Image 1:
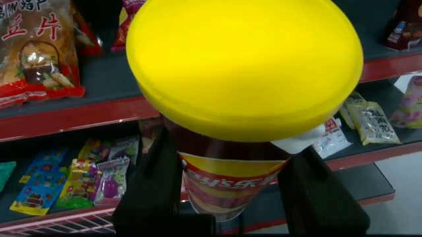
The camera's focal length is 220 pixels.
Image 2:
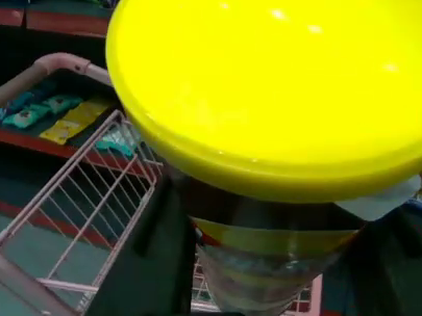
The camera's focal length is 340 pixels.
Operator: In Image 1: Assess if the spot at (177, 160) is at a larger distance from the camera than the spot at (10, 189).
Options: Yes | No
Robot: No
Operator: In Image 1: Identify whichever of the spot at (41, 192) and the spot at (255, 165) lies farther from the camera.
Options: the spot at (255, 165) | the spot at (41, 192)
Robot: the spot at (41, 192)
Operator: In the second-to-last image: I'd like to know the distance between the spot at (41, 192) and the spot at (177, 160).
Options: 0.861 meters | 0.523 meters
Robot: 0.861 meters
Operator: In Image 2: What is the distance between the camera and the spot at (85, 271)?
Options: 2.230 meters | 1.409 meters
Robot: 1.409 meters
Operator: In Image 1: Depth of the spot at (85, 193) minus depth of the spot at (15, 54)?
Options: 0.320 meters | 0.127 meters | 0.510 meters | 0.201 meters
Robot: 0.320 meters
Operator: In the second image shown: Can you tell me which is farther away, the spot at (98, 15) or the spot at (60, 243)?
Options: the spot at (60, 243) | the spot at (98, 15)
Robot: the spot at (60, 243)
